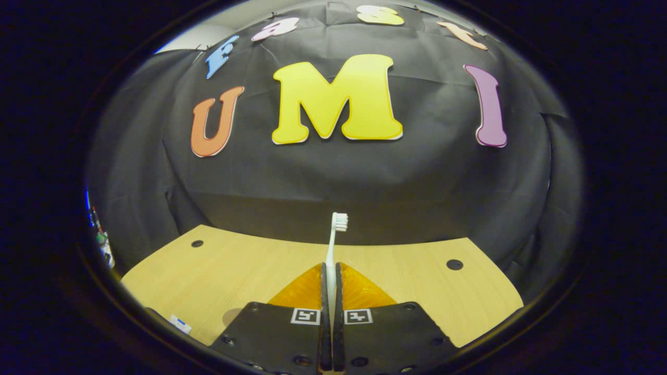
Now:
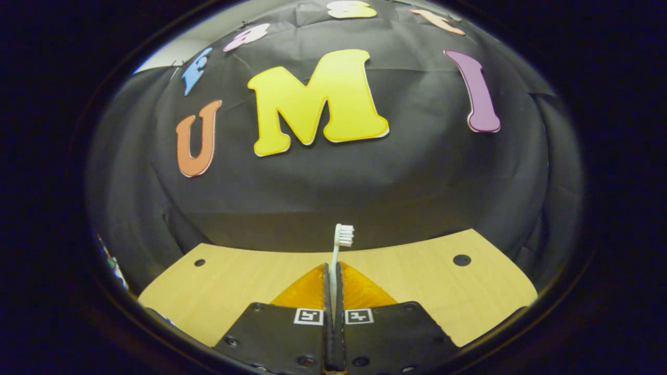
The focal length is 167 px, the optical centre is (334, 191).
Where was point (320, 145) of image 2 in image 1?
[337, 140]
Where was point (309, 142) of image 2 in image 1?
[327, 137]
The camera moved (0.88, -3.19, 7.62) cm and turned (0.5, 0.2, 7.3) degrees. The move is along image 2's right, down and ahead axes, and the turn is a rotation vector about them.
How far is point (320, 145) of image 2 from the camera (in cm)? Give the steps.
Same point in image 1: (337, 140)
Lens distortion: too large to triangulate
Depth ~ 32.9 cm
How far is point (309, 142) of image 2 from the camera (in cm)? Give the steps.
Same point in image 1: (327, 137)
Lens distortion: too large to triangulate
Depth ~ 32.6 cm
